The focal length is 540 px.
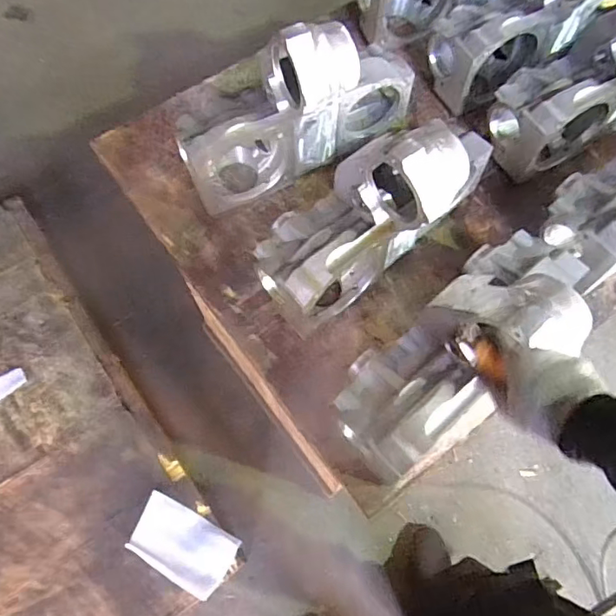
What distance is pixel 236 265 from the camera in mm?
1058

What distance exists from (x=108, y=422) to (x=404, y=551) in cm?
80.9

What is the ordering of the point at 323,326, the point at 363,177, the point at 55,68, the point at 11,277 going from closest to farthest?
the point at 363,177 → the point at 323,326 → the point at 11,277 → the point at 55,68

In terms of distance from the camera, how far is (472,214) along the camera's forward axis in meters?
1.136

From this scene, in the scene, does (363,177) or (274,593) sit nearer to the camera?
(363,177)

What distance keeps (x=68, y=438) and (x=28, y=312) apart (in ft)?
1.240

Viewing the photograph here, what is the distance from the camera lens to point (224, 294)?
3.446 ft

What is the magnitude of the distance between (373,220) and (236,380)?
0.775 metres

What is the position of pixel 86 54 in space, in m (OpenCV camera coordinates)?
(-0.842, -0.964, 2.059)

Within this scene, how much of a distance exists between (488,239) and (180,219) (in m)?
0.626

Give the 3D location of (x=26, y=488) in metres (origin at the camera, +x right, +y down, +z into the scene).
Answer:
(-0.674, 0.431, 1.298)

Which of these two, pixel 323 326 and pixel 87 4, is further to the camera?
pixel 87 4

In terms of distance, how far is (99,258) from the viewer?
1.600 meters

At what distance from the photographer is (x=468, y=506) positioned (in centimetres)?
140.3

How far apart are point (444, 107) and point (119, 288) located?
1.022 meters

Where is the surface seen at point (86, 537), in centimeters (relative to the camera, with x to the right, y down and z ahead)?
(-51.7, 53.5, 126.4)

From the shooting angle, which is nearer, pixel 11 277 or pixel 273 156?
pixel 273 156

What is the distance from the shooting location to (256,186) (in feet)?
3.667

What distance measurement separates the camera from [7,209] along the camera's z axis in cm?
160.4

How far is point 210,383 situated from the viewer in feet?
5.071

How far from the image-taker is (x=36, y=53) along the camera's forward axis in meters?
2.097

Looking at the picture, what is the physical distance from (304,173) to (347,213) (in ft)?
0.797

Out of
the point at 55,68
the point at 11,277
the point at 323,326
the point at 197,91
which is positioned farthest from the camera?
the point at 55,68
